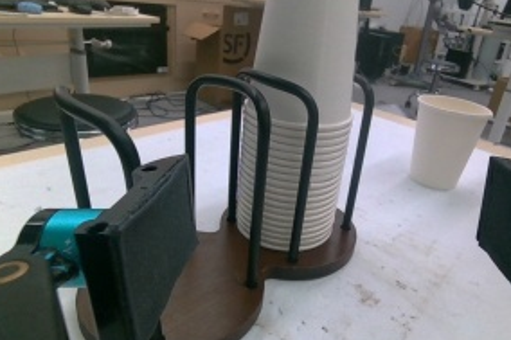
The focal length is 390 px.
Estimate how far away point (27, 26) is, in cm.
119.9
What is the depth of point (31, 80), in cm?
173.4
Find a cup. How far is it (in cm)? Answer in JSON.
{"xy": [452, 119], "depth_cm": 39.3}
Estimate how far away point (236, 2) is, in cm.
254.2
